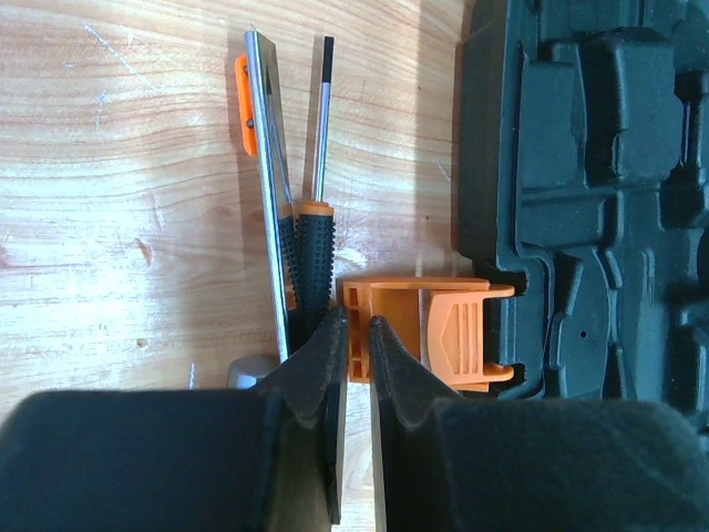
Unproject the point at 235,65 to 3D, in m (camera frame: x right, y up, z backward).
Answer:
(-0.037, 0.060, -0.125)

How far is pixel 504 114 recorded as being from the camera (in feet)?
0.46

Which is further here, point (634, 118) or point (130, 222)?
point (634, 118)

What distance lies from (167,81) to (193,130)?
0.048ft

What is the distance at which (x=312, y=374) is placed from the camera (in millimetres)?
90

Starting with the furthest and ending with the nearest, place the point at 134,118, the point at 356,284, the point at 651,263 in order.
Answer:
the point at 651,263 → the point at 356,284 → the point at 134,118

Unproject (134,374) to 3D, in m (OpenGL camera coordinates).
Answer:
(-0.069, -0.032, -0.131)

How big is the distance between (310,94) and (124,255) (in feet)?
0.25

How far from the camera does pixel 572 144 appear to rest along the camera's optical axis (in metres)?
0.15

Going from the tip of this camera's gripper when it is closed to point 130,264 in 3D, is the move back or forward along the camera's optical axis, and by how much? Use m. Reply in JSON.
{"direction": "back", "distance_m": 0.023}

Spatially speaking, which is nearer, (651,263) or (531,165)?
(531,165)

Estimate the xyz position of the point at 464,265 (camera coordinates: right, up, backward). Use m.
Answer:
(0.040, 0.002, -0.166)

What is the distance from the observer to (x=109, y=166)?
12.1 centimetres

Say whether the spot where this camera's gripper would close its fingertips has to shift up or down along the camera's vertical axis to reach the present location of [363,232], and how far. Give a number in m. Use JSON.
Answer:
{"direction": "up", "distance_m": 0.032}

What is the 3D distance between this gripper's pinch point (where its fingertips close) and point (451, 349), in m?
0.03

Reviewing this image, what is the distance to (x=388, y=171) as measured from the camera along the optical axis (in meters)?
0.15

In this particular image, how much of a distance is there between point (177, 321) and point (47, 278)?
37mm

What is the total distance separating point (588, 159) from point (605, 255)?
0.04 metres

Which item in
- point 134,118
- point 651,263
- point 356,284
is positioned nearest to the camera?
point 134,118

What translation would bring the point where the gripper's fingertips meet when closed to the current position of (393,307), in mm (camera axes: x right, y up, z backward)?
(12, 6, 3)

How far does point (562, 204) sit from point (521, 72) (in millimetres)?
48

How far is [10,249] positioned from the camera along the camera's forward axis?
116mm

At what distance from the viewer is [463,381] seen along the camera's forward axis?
0.469 feet

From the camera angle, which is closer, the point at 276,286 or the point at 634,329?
the point at 276,286

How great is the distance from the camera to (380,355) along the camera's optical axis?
103mm

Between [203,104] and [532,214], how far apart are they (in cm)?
11.2

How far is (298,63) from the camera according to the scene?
13.5 cm
